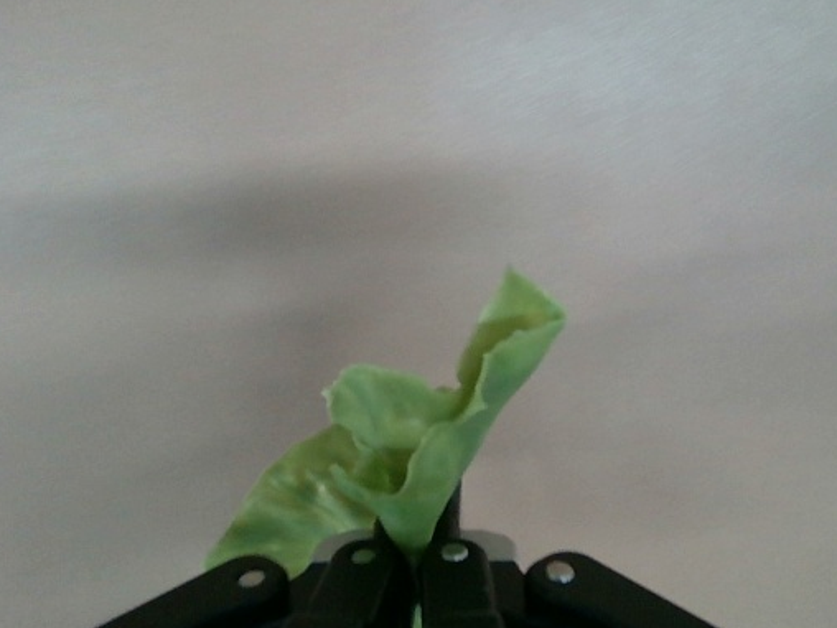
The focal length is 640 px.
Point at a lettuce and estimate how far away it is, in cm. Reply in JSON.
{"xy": [402, 437], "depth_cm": 14.0}
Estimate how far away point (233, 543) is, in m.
0.152
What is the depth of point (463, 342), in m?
0.242
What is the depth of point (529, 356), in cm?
14.3
